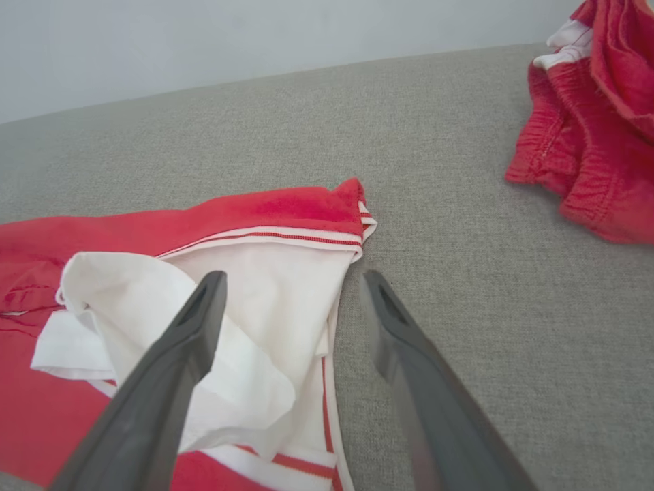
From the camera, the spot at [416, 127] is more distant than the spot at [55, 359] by 105 millimetres.
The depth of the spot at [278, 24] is 446 millimetres.
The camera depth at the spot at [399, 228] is 193 millimetres.
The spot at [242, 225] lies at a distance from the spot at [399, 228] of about 87 millimetres.
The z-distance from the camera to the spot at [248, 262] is 169 millimetres.
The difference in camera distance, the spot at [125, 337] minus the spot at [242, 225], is -48 millimetres.
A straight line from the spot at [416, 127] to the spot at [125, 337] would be 220 millimetres long.
